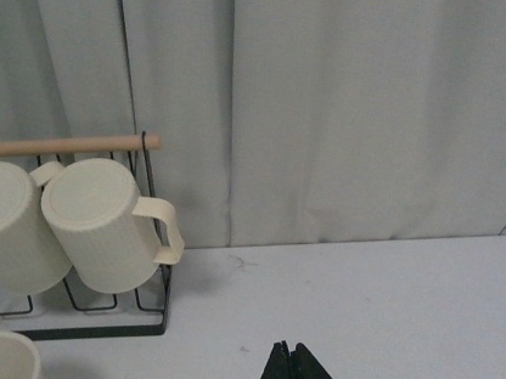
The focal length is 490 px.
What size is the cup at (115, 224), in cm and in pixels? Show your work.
Real span ≈ 11.5 cm
Edges: (79, 162), (148, 278)
Span in the image = sqrt((148 - 79)^2 + (278 - 162)^2) = 135 px
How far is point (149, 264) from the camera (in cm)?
42.3
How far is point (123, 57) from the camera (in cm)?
43.0
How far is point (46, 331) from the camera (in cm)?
46.1
